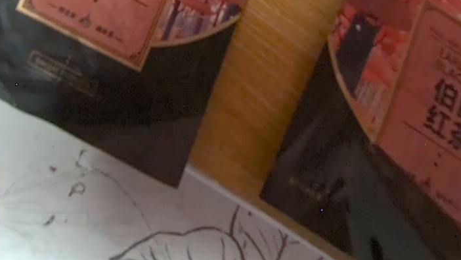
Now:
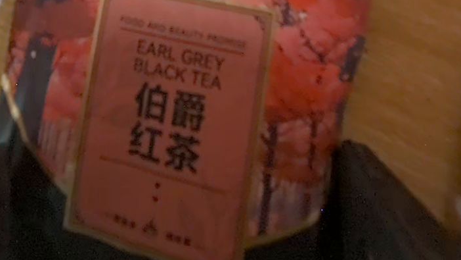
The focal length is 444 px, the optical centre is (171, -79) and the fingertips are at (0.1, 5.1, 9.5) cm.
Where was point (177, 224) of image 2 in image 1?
[106, 21]
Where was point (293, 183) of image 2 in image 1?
[193, 10]
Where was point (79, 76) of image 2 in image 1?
out of view
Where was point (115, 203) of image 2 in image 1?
out of view
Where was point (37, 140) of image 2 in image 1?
out of view
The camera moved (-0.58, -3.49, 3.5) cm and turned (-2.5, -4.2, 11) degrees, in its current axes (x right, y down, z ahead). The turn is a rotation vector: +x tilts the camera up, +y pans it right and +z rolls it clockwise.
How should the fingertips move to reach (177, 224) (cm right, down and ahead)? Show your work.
Match in image 1: (106, 21)
Lens distortion: small
With the camera's turn undone = (106, 21) rotated by (2.5, 4.2, -11) degrees = (157, 8)
Shift in y = 8 − 224 = -216 px
Pixels from centre = 8 − (-79) = 87 px
Depth = (focal length × move down − pixels from centre × move ahead) / shift = (444 × (-3.49) − 87 × 3.5) / (-216) = (-1549.56 − 304.5) / (-216) = -1854.06 / (-216) = 8.6 cm
Right of the camera ≈ 0.1 cm
Down from the camera ≈ 5.4 cm
Offset = (right, down, depth) − fingertips = (0.1, 5.4, 8.6) − (0.1, 5.1, 9.5) = (0.0, 0.3, -0.9) cm
Between the fingers? yes
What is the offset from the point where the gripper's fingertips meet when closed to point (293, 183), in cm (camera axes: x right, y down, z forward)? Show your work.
Match in image 1: (193, 10)
Lens distortion: small
With the camera's turn undone = (193, 10) rotated by (2.5, 4.2, -11) degrees = (240, -18)
Shift in y = -18 − 183 = -201 px
Pixels from centre = -18 − (-79) = 61 px
Depth = (focal length × move down − pixels from centre × move ahead) / shift = (444 × (-3.49) − 61 × 3.5) / (-201) = (-1549.56 − 213.5) / (-201) = -1763.06 / (-201) = 8.8 cm
Right of the camera ≈ 2.4 cm
Down from the camera ≈ 4.8 cm
Offset = (right, down, depth) − fingertips = (2.4, 4.8, 8.8) − (0.1, 5.1, 9.5) = (2.3, -0.3, -0.7) cm
Between the fingers? maybe
